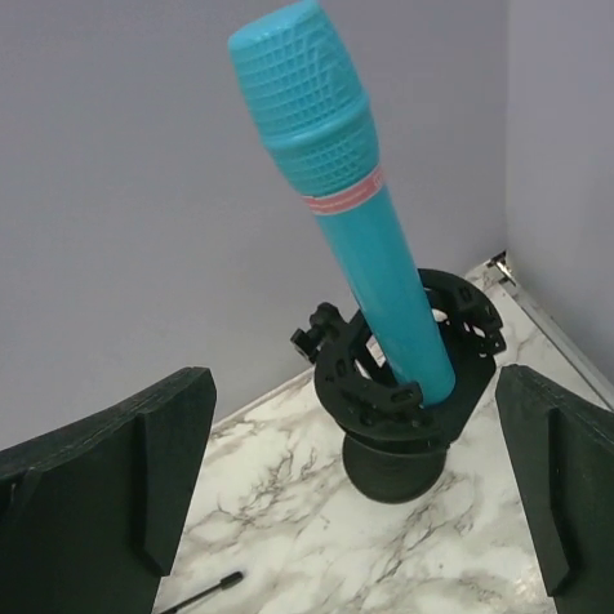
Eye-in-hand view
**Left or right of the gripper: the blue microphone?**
left

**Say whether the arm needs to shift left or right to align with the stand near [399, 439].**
right

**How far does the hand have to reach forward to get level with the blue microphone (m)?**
0.082 m

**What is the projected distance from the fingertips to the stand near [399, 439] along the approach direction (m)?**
0.033 m

